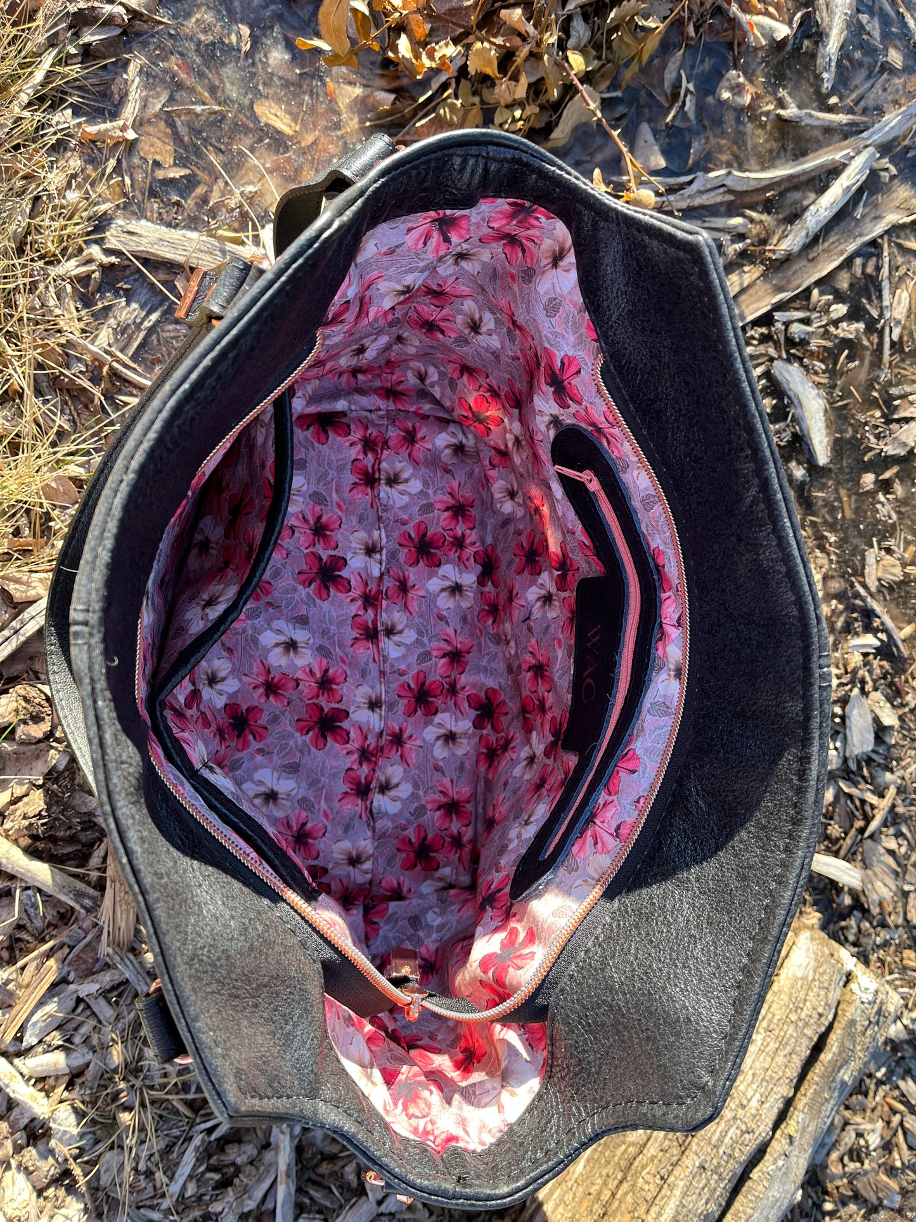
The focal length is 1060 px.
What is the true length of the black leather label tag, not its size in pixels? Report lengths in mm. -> 72 mm
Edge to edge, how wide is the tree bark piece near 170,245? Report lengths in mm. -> 17 mm
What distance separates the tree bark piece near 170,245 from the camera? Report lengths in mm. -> 528 mm
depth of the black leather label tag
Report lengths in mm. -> 430 mm
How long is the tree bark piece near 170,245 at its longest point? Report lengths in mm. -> 74 mm
